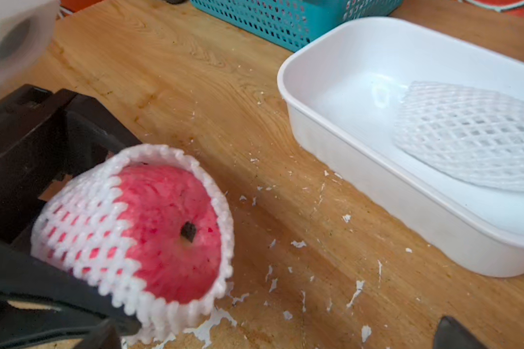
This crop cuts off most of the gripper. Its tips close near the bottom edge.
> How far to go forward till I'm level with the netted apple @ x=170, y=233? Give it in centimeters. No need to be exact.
Approx. 5 cm.
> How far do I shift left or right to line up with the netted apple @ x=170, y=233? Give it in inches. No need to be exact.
2 in to the left.
